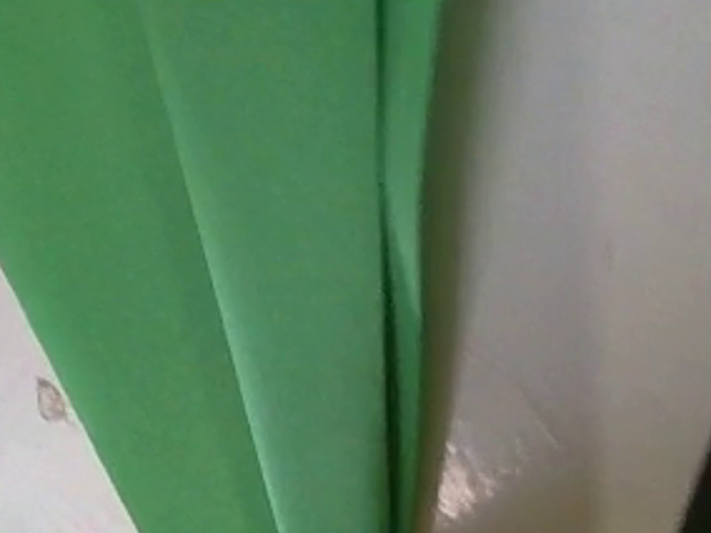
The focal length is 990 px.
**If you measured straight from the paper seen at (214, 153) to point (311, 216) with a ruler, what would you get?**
0.5 inches.

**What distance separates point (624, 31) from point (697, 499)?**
1.3 inches.

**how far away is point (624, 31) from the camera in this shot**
2.9 inches.

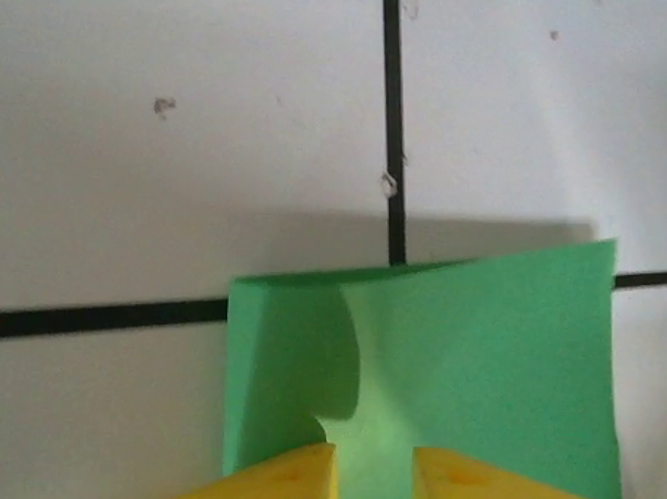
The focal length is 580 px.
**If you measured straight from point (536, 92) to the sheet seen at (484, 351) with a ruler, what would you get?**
2.3 inches.

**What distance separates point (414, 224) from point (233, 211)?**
1.4 inches.

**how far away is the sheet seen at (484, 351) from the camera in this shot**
4.6 inches.

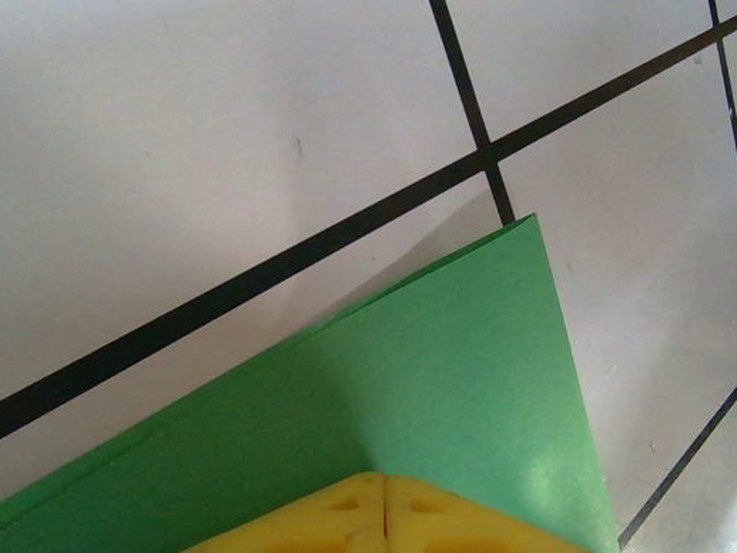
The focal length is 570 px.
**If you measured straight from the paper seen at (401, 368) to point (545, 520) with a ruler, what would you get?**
2.1 inches.

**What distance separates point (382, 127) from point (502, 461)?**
2.6 inches.

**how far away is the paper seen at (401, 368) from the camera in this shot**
3.7 inches.

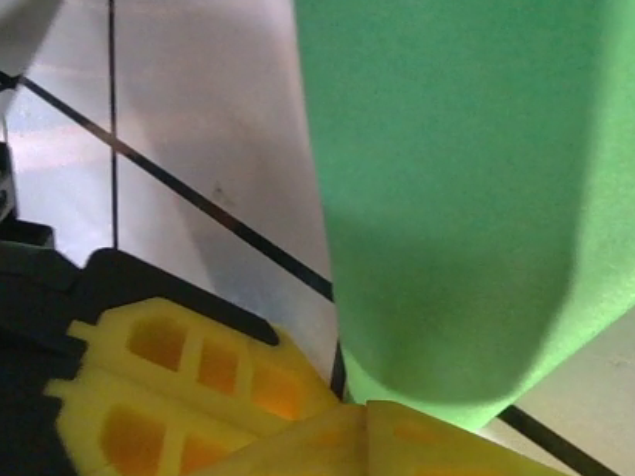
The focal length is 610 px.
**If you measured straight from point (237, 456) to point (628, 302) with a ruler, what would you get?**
2.0 inches.

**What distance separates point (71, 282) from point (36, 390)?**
0.8 inches.

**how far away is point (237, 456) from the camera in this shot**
3.0 inches.

